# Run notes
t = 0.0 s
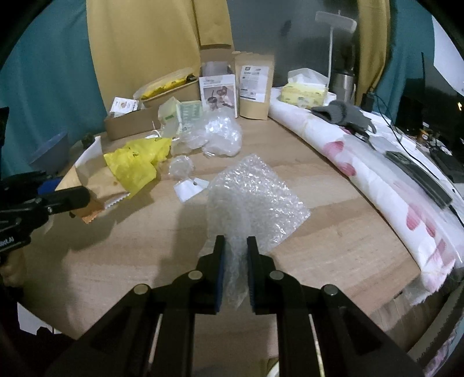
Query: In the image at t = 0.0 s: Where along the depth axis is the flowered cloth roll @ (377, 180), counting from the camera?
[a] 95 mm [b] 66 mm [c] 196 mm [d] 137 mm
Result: c
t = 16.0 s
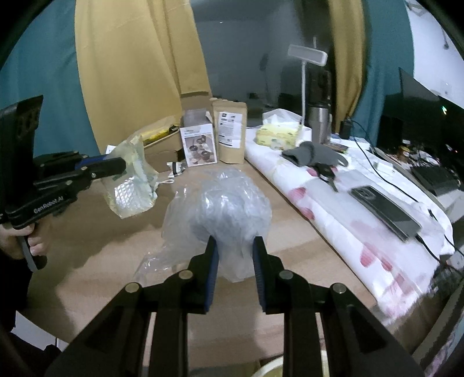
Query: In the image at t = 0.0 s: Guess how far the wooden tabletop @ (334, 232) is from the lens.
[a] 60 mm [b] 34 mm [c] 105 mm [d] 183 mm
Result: d
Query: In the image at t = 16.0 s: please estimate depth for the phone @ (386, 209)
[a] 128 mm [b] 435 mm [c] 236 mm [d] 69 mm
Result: c
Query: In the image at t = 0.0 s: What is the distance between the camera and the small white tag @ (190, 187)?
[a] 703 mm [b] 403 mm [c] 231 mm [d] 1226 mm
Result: c
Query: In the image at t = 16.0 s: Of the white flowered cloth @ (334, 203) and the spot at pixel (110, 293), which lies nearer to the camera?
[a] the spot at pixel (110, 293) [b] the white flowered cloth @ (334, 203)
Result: a
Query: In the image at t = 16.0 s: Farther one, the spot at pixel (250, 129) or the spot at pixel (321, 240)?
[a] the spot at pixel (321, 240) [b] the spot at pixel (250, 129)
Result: b
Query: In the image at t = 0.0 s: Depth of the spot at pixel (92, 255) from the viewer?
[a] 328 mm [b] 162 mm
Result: b
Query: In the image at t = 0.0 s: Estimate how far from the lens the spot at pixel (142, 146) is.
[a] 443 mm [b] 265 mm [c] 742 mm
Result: b
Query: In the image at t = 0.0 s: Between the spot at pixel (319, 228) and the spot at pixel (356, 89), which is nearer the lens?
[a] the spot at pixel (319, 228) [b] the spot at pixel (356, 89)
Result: a
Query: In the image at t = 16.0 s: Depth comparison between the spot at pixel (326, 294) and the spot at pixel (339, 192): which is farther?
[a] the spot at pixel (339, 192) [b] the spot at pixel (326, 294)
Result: a
